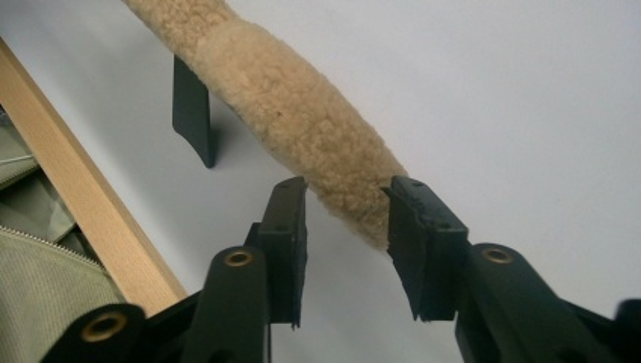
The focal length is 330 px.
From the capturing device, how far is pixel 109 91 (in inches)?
10.52

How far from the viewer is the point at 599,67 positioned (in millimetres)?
279

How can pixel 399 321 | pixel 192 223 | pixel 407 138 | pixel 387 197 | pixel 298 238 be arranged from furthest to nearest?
pixel 407 138
pixel 192 223
pixel 399 321
pixel 387 197
pixel 298 238

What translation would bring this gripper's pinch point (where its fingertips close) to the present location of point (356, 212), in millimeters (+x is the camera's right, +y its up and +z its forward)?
(2, -3, -12)

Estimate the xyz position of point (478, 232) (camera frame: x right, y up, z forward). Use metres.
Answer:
(0.104, -0.033, 0.214)

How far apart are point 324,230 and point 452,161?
10.7 cm

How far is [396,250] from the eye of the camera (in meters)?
0.09

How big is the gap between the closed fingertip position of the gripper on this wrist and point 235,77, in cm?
6.2

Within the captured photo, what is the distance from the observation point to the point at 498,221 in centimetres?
21.7

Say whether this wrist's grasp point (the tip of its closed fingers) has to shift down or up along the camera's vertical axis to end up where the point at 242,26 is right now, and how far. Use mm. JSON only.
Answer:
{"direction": "up", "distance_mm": 71}

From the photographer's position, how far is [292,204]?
0.09 m

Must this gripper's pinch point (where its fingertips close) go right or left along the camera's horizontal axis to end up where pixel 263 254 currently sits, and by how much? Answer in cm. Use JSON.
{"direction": "left", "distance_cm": 2.1}

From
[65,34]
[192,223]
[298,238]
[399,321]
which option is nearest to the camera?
[298,238]

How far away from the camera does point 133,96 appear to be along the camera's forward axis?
26.5cm

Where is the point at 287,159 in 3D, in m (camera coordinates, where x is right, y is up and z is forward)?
(-0.010, 0.007, 0.101)

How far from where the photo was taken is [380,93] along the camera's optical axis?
0.27 metres

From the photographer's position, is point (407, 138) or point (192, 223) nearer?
point (192, 223)

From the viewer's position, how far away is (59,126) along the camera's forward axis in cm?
25.3

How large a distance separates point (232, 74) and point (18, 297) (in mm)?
211

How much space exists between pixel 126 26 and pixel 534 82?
1.191 feet

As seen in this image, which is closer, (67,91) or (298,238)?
(298,238)

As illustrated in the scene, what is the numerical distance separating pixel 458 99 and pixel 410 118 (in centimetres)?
4.6

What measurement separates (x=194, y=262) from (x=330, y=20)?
241mm

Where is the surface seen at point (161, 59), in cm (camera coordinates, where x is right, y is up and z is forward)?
(-13.8, 10.5, 28.3)

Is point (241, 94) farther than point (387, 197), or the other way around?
point (241, 94)

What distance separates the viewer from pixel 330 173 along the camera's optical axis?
0.370ft
